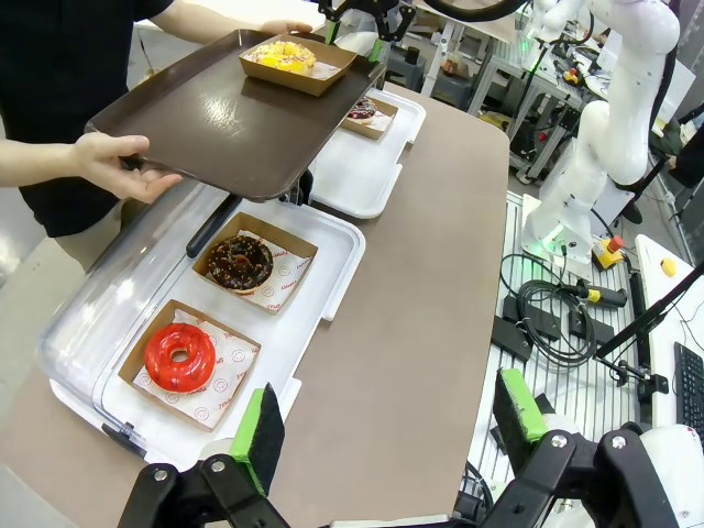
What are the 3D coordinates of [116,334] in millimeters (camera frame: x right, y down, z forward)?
(-215, 61, 320)

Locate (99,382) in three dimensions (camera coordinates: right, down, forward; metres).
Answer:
(-0.220, 0.099, 0.292)

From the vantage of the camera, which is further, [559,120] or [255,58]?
[559,120]

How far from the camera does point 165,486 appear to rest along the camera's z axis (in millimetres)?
83

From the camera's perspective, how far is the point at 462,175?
84.4 centimetres

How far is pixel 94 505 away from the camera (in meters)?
0.348

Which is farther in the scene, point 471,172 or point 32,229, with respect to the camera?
point 32,229

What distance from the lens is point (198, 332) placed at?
0.478 m

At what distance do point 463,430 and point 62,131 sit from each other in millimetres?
753

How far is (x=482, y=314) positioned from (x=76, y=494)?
0.656 meters

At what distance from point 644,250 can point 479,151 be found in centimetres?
60.3

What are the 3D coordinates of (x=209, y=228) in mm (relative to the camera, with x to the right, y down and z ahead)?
(-137, -39, 370)

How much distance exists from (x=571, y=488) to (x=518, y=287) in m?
0.867

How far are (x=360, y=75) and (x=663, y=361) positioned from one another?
94.0 centimetres

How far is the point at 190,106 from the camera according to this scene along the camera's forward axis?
0.478 meters

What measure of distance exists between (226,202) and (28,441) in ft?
1.366

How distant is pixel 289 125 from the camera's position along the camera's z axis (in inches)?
18.98

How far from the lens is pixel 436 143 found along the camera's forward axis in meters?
0.896

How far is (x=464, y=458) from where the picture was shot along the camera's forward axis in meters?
0.488

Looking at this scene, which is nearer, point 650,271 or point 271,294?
point 271,294

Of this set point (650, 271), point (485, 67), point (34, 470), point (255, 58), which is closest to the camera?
point (34, 470)

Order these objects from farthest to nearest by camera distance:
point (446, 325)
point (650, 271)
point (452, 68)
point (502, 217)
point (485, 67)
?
point (452, 68), point (485, 67), point (650, 271), point (502, 217), point (446, 325)

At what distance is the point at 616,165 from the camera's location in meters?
0.700
